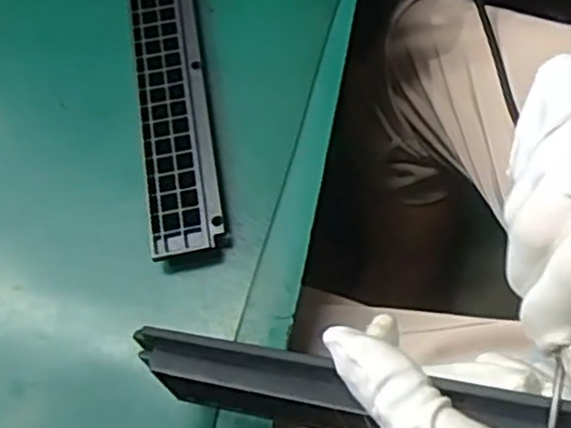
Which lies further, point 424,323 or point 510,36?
point 510,36

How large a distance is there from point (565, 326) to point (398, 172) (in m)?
0.433

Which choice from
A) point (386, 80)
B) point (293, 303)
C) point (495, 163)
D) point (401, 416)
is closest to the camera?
point (401, 416)

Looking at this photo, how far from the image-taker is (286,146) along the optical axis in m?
0.420

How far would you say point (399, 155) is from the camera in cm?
63.2

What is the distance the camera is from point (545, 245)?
0.718 feet

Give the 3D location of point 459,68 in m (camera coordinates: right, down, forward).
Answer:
(0.129, -0.107, 0.525)

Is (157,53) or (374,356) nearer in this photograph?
(374,356)

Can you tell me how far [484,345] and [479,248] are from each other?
0.606m

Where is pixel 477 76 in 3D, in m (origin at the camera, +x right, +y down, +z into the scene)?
(0.140, -0.100, 0.514)

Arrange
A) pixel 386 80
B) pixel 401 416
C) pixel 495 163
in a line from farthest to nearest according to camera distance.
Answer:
pixel 386 80
pixel 495 163
pixel 401 416

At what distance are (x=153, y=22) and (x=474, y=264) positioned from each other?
0.707m

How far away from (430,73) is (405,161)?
106mm

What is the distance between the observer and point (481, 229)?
100.0 cm

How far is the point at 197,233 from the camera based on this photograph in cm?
39.2

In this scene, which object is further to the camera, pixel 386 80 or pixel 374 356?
pixel 386 80

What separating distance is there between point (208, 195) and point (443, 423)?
204 mm

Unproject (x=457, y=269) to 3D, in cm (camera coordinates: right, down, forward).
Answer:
(24.5, 7.9, 102.3)

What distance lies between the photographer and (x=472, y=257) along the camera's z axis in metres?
1.022

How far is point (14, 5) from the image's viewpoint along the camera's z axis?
507 mm

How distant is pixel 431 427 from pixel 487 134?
1.100 feet

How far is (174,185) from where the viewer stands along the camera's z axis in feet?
1.313

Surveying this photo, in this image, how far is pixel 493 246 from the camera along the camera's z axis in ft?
3.325
